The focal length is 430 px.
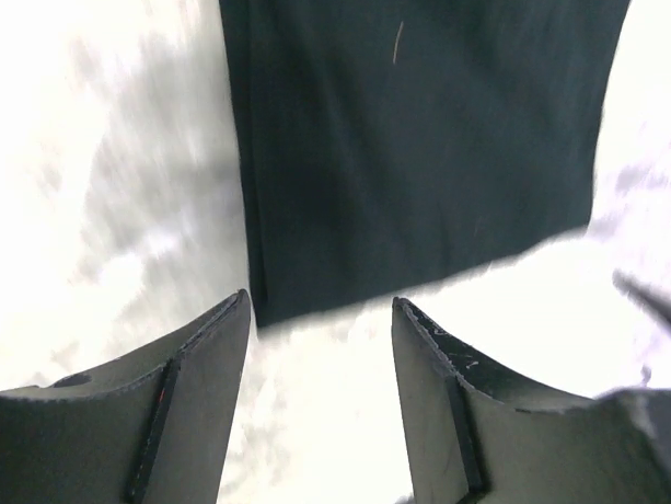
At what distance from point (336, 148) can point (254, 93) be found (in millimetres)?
52

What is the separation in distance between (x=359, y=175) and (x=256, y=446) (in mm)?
189

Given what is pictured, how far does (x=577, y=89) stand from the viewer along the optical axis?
0.317 meters

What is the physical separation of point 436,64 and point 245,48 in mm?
110

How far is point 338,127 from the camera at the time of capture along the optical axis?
0.735ft

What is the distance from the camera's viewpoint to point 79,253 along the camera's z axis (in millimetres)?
186

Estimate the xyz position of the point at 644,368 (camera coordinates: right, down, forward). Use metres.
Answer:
(0.472, 0.178, 0.645)

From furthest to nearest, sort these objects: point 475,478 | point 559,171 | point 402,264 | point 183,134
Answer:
1. point 559,171
2. point 402,264
3. point 183,134
4. point 475,478

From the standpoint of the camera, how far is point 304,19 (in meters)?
0.196

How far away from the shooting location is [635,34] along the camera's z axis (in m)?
0.336

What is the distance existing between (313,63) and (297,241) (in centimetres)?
9.1

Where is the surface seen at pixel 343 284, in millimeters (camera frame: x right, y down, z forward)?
(5, 20, 265)

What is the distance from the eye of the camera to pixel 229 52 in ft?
0.612

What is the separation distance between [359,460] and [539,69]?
0.322 metres

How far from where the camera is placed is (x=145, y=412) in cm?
7.1

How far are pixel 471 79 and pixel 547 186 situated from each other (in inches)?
5.16

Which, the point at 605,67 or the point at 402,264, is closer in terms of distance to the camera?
the point at 402,264

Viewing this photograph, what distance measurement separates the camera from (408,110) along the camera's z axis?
24.3cm

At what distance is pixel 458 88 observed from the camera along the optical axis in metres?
0.255

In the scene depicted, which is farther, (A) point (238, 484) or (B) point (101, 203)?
(A) point (238, 484)

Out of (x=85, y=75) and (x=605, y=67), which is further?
(x=605, y=67)

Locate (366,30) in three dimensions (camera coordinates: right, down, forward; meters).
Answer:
(0.015, -0.110, 0.212)

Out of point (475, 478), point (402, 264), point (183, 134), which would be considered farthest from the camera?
point (402, 264)
